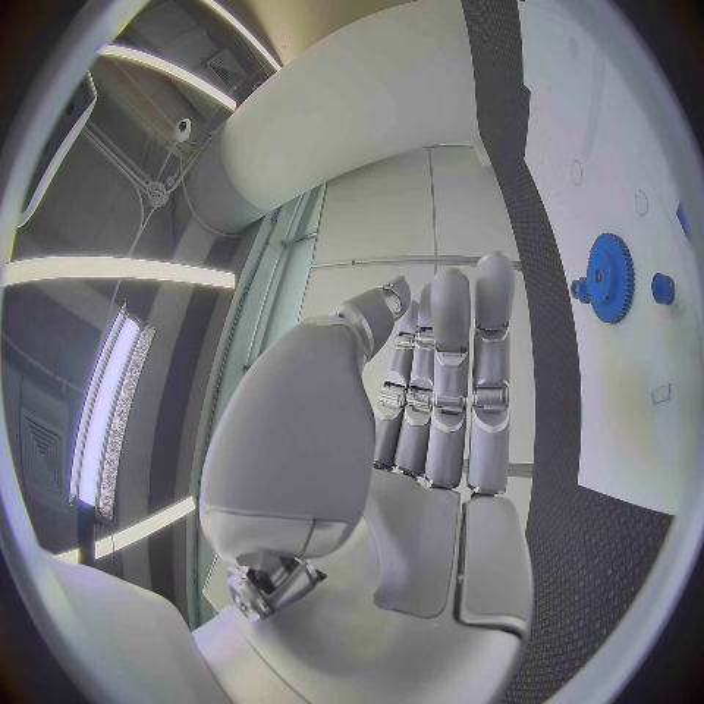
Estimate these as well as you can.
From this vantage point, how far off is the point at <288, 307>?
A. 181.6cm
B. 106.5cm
A
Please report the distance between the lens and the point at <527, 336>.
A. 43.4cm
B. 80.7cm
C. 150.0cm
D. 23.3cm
B
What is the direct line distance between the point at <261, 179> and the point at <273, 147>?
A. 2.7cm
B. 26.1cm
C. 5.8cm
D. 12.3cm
B
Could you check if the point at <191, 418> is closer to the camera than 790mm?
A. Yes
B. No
B
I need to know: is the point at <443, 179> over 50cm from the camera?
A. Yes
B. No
A
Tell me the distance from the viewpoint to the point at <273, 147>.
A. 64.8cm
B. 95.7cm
B
